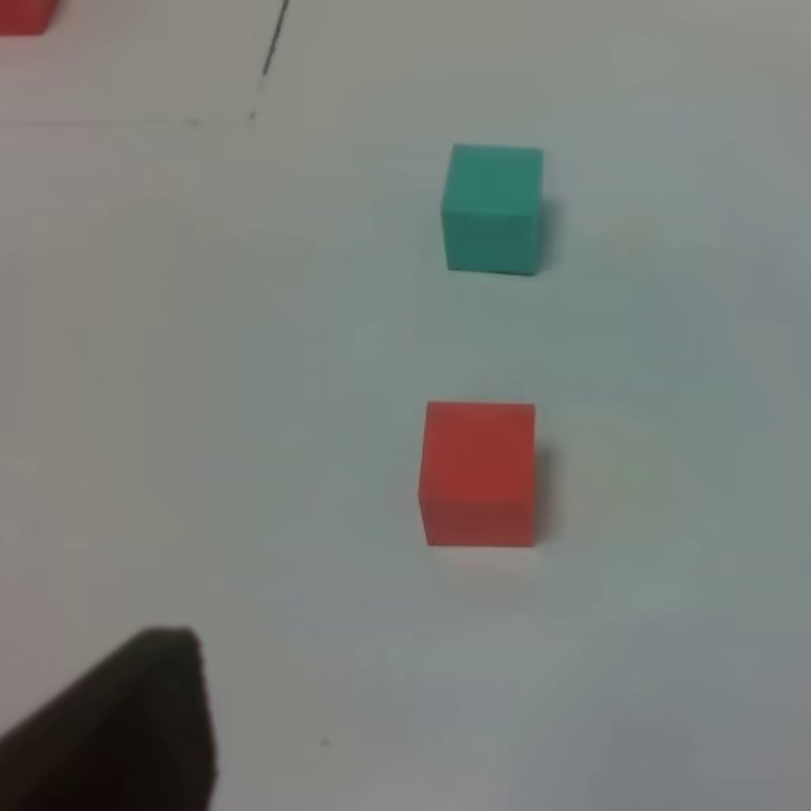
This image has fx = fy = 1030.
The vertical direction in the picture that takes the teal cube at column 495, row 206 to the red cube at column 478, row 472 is down.
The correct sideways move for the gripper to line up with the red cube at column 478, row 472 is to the left.
